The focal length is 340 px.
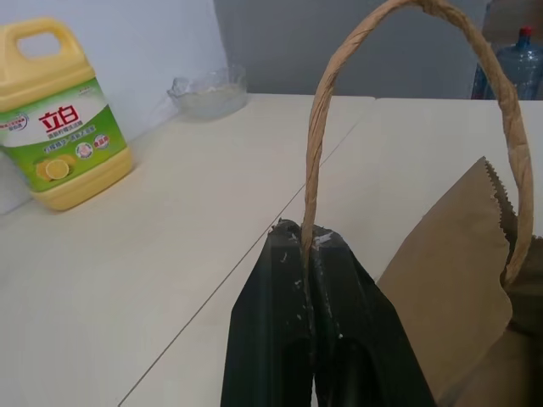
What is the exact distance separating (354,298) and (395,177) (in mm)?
339

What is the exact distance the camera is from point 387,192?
356 millimetres

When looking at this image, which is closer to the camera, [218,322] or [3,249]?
[218,322]

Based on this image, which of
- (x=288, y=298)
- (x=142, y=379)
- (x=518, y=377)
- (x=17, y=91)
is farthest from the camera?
(x=17, y=91)

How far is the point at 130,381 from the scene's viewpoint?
0.786 ft

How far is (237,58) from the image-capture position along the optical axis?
2.443 ft

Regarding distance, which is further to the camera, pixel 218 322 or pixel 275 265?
pixel 218 322

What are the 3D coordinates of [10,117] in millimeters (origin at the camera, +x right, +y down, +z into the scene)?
(-299, -98, 376)

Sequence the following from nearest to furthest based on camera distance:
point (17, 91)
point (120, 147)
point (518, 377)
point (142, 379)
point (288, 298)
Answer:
point (288, 298) → point (518, 377) → point (142, 379) → point (17, 91) → point (120, 147)

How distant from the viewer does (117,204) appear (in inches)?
17.74

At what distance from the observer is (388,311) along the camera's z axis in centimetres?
6.3

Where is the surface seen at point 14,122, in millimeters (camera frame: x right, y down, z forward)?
(-297, -94, 380)

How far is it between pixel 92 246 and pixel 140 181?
0.137 metres

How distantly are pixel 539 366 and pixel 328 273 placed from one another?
0.189 m

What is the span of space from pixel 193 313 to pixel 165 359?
0.042 m

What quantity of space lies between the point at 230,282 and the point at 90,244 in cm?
19.9

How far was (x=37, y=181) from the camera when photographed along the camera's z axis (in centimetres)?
41.7

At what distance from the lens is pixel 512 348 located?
0.182m

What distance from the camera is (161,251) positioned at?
35.1 centimetres

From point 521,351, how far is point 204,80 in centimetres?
68.8

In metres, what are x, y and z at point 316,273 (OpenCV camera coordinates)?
(0.009, 0.015, 0.070)

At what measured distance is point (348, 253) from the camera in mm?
74

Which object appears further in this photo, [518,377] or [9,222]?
[9,222]
